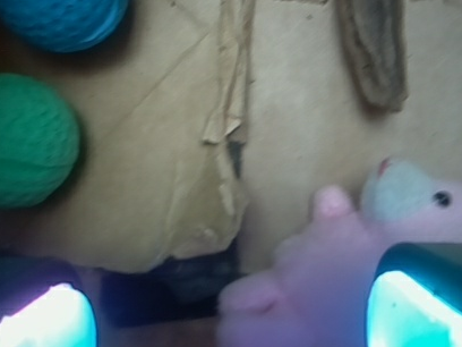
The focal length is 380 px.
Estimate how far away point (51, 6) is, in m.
0.096
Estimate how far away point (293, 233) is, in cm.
12.0
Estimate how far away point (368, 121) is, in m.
0.116
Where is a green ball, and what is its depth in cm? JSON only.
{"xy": [5, 130], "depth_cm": 9.8}
